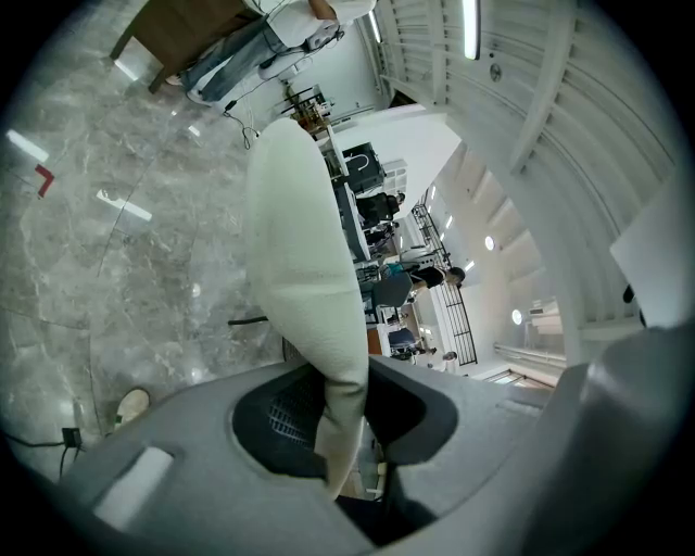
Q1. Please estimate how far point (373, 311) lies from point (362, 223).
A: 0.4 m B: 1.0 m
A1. B

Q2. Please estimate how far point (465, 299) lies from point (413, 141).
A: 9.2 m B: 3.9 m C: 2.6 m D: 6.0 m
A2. D

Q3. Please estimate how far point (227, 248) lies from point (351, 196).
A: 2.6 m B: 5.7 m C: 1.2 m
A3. C

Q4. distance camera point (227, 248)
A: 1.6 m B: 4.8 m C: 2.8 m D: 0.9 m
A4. D

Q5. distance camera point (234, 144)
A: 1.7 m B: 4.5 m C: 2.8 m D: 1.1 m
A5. D

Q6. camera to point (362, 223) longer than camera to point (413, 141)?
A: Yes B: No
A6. B

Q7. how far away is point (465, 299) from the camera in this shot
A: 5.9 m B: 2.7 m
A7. A

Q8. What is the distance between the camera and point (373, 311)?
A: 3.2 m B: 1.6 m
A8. B

